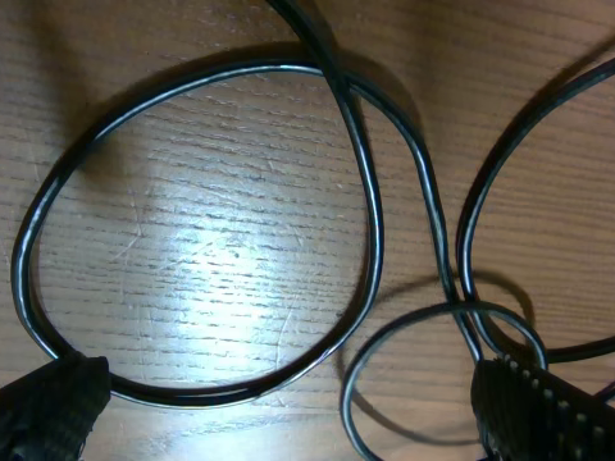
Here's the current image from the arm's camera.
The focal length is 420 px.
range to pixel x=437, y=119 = 5.0 in
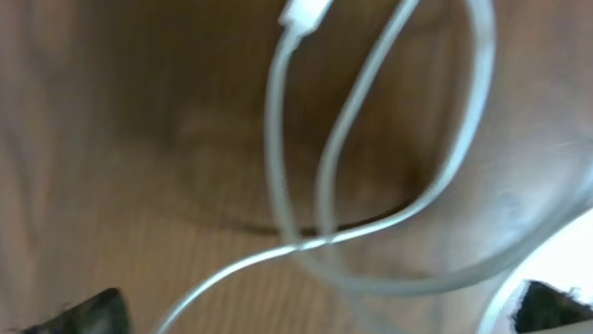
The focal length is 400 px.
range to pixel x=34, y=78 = 6.3 in
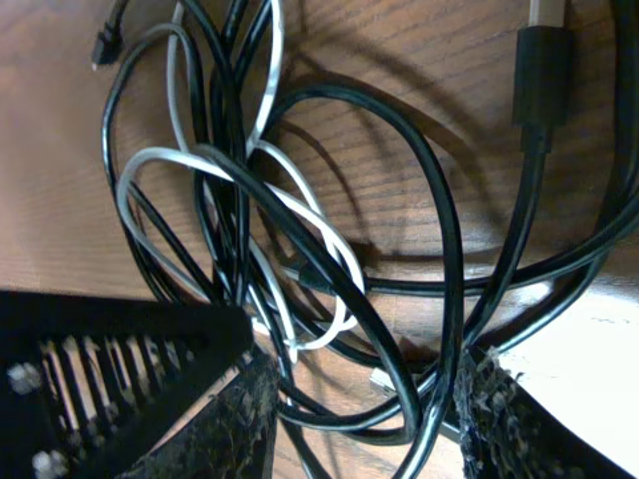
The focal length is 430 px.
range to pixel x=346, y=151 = 5.4 in
